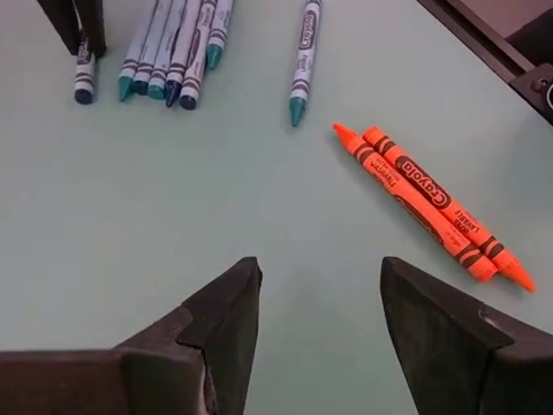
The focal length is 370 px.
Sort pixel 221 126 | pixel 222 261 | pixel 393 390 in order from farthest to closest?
pixel 221 126 → pixel 222 261 → pixel 393 390

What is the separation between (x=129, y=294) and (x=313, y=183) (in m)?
0.091

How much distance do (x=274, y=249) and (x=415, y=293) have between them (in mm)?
81

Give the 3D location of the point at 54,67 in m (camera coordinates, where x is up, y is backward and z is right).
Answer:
(0.082, -0.220, -0.129)

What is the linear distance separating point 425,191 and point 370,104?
58 millimetres

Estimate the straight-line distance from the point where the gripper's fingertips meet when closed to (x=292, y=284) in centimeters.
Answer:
4.2

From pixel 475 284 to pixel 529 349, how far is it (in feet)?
0.315

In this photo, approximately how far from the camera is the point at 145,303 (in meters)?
0.150

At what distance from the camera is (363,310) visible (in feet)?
0.466

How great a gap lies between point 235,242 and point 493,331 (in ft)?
0.366

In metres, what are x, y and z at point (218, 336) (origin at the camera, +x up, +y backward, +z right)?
(-0.023, -0.065, -0.010)

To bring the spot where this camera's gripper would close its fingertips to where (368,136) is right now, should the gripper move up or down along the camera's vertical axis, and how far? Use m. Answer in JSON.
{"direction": "up", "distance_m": 0.053}

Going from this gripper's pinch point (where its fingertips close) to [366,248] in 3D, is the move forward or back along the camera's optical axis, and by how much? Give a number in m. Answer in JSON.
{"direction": "forward", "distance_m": 0.045}

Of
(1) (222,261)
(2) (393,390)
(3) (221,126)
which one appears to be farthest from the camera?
(3) (221,126)

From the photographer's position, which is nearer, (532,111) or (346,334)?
(346,334)

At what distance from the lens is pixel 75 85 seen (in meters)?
0.211

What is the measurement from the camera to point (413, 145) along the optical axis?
175mm

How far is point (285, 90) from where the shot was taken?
7.78 inches

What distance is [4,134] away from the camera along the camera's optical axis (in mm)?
198

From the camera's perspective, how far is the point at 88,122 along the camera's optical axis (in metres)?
0.198

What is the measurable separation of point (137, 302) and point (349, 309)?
84 millimetres

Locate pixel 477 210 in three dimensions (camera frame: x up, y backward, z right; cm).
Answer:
(-0.1, -15.8, 8.6)

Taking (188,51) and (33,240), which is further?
(188,51)

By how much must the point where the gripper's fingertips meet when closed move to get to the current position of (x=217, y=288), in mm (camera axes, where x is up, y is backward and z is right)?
(2, 25, -26)

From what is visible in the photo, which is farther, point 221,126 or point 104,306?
point 221,126

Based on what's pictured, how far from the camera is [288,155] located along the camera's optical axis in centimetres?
17.8

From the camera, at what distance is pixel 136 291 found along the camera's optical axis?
0.152 metres
